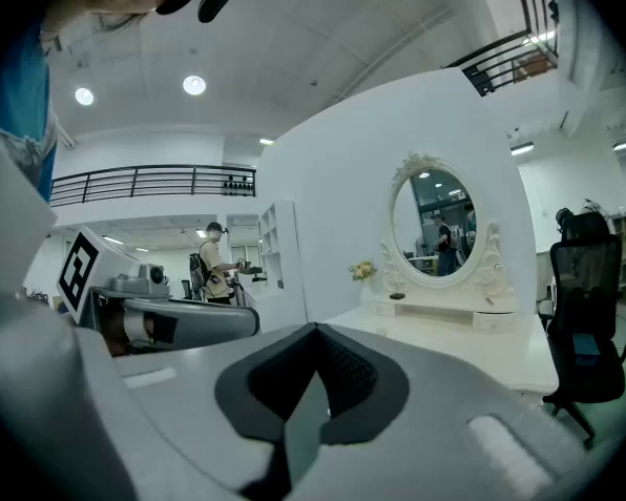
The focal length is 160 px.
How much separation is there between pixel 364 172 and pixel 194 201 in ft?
12.116

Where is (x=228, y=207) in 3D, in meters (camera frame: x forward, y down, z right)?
(3.352, -0.985, -1.949)

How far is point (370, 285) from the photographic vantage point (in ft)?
3.311

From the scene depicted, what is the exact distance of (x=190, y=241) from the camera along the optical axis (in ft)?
12.988

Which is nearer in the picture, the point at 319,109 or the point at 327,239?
the point at 327,239

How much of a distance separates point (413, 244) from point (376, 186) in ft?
1.424

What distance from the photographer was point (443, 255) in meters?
0.666

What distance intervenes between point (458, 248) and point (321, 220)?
3.673ft

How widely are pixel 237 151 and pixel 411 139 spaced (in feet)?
15.636

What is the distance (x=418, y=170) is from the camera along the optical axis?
69.4 centimetres

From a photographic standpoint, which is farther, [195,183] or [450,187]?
[195,183]

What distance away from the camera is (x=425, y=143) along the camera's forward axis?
2.037 ft

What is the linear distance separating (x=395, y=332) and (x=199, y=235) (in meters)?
5.120

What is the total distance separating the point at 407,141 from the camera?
0.706 m

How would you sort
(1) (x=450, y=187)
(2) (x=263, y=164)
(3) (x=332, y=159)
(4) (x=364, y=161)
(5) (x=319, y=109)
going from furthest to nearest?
(5) (x=319, y=109)
(2) (x=263, y=164)
(3) (x=332, y=159)
(4) (x=364, y=161)
(1) (x=450, y=187)

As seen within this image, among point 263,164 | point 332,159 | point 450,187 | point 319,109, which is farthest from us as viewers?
point 319,109

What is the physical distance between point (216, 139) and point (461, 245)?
553.5 centimetres

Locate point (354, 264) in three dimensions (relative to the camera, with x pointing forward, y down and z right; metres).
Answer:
(1.187, 0.105, 0.317)

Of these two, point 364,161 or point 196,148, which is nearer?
point 364,161

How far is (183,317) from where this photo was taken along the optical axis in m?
0.082

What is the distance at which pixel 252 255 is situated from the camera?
445.7 centimetres

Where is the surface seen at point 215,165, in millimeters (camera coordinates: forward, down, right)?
(3526, -2233, -2575)

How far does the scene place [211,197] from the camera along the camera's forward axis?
3.192 metres
